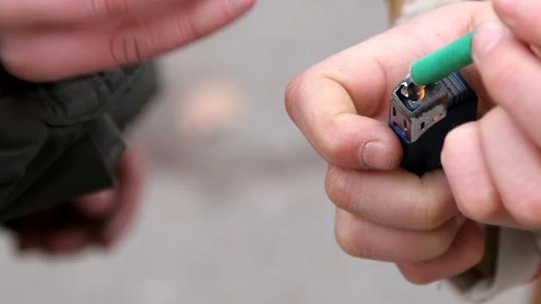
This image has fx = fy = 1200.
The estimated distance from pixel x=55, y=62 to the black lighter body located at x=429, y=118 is 0.13 m.
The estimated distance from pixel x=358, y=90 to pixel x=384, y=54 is 0.02 m.
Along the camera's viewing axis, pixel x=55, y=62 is 0.42 m out.
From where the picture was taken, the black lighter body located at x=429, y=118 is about 0.42 m away.
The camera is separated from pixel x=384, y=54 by 0.45 m.
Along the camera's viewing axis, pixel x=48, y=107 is 0.46 m out.
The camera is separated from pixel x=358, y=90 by 0.44 m.
